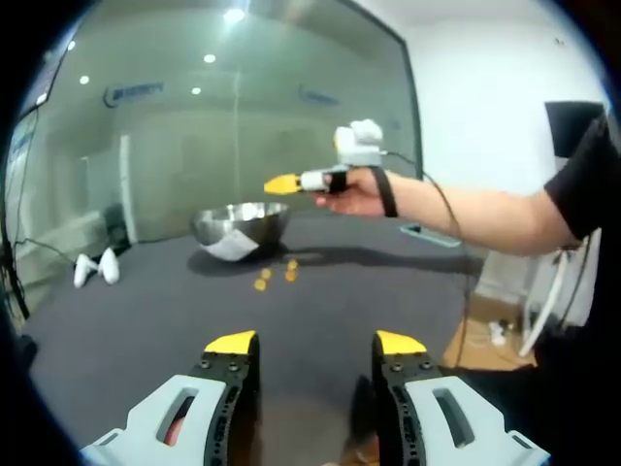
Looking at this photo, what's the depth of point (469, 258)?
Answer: 31.6 cm
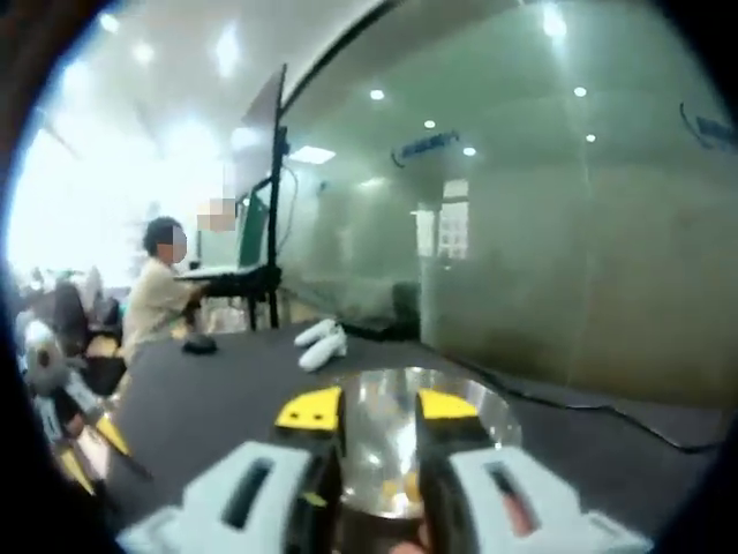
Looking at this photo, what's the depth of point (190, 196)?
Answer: 268.8 cm
